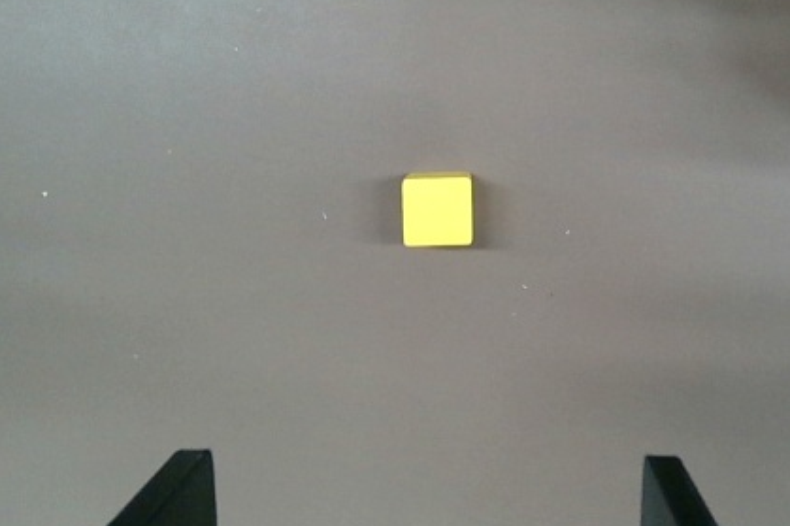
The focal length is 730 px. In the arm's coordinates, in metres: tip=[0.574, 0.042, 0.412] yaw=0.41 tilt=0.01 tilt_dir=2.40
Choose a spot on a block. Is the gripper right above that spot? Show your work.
Block: pixel (438, 200)
Going straight down, the gripper lands at: (466, 237)
Error right in the picture ≈ -0.020 m
Error up in the picture ≈ 0.027 m
Picture right, in the arm's axes = (cos(yaw), sin(yaw)) = (cos(0.41), sin(0.41)) = (0.917, 0.399)
Picture up, in the arm's axes = (-sin(yaw), cos(yaw)) = (-0.399, 0.917)
Move = error right * picture right + error up * picture up = -0.020 * (0.917, 0.399) + 0.027 * (-0.399, 0.917) = (-0.029, 0.017) m
Goal = tip + move = (0.574, 0.042) + (-0.029, 0.017) = (0.545, 0.059) m
Distance to move = sqrt((-0.029)^2 + 0.017^2) = 0.034 m
Lined up (within 0.02 m)? 0.034 >= 0.02, so no
